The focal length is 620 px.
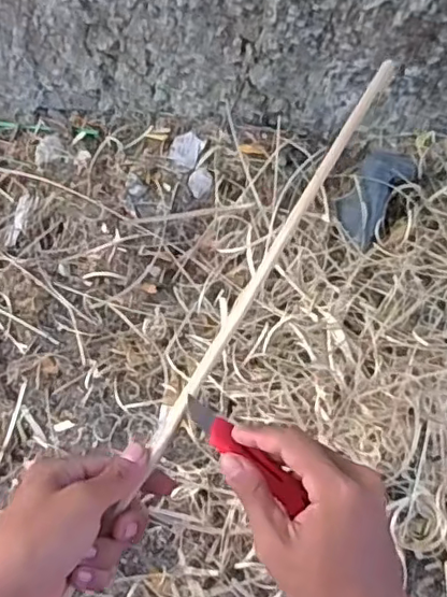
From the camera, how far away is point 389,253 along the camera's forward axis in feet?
3.459

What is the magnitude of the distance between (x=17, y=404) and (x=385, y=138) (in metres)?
0.798

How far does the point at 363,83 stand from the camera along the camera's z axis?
1.081 metres

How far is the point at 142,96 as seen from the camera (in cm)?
113.2

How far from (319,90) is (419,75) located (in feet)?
0.559

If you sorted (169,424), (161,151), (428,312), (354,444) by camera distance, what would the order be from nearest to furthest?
(169,424)
(354,444)
(428,312)
(161,151)

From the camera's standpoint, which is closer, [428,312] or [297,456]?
[297,456]

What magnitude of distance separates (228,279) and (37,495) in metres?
0.703

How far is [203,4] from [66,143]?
351 mm

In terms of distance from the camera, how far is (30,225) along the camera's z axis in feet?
3.567

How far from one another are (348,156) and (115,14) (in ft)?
1.567

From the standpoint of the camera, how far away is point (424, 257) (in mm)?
1050

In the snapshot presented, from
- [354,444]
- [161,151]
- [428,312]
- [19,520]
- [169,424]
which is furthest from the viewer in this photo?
[161,151]

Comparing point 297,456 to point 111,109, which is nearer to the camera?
point 297,456

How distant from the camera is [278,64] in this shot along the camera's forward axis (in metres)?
1.062

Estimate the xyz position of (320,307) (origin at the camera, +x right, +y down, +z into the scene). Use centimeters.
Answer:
(15.6, 1.3, 100.0)

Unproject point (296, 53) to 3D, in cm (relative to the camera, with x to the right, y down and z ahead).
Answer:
(12.1, -41.1, 104.4)

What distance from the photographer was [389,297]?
1023mm

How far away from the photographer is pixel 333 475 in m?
0.354

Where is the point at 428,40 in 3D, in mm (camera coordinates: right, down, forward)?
(334, -422, 1022)

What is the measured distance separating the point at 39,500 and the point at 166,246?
743 millimetres

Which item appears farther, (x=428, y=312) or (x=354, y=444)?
(x=428, y=312)

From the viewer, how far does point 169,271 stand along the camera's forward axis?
1.053m
